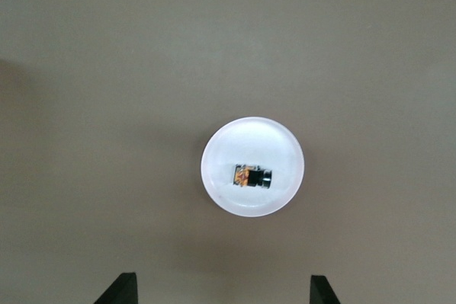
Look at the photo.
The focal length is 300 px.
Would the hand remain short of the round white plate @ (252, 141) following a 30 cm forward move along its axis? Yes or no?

Yes.

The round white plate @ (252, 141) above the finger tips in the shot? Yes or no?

Yes.

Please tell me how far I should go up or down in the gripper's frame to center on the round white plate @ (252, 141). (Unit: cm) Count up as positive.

7.7

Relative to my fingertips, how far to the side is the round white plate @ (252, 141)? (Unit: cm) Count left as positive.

-2.5

